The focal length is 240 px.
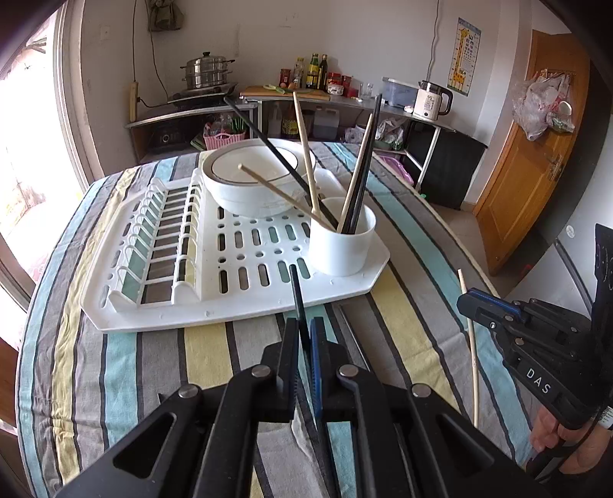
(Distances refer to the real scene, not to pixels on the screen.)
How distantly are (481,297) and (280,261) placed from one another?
0.212 metres

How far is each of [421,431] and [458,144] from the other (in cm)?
196.0

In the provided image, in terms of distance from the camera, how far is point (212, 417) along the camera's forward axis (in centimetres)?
6.2

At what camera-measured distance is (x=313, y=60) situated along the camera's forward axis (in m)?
1.045

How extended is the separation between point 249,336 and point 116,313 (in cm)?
15.6

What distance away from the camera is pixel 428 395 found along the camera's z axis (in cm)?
6.1

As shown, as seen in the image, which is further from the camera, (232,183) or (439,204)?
(439,204)

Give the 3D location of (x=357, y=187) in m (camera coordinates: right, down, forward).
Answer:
(0.060, -0.084, 0.246)

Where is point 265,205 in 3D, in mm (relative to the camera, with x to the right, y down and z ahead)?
(-45, -69, 272)

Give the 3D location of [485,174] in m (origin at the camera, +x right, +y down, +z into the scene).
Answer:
(1.587, -0.772, 1.475)

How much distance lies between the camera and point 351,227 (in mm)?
253

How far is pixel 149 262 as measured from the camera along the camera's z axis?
255 mm

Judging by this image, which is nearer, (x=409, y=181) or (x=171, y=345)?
(x=171, y=345)

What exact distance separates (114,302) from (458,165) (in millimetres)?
2083

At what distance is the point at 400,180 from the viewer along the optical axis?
458 mm

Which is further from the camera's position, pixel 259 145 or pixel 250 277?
pixel 259 145

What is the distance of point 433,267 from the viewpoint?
0.299 m

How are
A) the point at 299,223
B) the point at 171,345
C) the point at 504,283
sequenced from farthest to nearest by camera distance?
the point at 504,283, the point at 299,223, the point at 171,345

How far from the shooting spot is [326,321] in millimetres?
235

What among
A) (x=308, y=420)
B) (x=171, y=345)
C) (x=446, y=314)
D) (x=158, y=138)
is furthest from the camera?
(x=158, y=138)

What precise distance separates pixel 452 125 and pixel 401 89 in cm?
70.9

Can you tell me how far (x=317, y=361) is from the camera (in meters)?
0.084

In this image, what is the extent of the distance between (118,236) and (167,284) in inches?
5.86
